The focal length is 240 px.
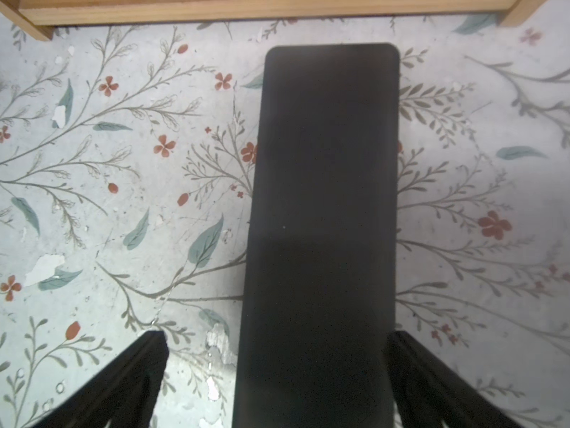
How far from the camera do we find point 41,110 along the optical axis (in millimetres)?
169

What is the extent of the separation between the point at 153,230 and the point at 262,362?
0.10 m

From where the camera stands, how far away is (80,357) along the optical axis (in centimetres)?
14.2

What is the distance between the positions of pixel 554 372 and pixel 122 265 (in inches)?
9.32

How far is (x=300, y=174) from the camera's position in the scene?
12.9 cm

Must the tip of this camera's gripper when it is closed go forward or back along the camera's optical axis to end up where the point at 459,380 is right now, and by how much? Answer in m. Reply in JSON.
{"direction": "back", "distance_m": 0.022}

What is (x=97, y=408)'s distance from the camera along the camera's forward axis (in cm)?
6.3

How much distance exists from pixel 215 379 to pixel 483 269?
0.507ft

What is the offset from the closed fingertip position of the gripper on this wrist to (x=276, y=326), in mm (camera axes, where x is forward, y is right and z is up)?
(25, -1, -3)

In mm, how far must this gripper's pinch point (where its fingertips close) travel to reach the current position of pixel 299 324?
26

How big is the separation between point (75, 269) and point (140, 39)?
0.16 m

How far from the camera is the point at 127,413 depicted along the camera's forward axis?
0.251ft

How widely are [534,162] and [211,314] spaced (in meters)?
0.19

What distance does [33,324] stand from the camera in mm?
148

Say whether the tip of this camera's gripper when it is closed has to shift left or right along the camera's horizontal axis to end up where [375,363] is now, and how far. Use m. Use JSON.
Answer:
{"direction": "right", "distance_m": 0.046}

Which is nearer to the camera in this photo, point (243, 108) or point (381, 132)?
point (381, 132)

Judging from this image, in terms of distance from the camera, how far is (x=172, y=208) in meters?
0.15

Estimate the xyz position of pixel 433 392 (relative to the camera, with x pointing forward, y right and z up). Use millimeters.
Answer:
(75, 45, -50)

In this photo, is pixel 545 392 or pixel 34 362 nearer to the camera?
pixel 545 392

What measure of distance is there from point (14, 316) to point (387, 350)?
0.741 feet

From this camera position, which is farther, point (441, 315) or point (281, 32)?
point (281, 32)

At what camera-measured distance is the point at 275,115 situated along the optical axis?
0.441 feet

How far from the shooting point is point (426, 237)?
0.13m

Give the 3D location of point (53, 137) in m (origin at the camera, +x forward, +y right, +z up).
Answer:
(0.165, -0.168, 0.051)

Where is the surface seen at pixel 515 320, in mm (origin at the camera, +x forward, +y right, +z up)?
(125, 115, -50)
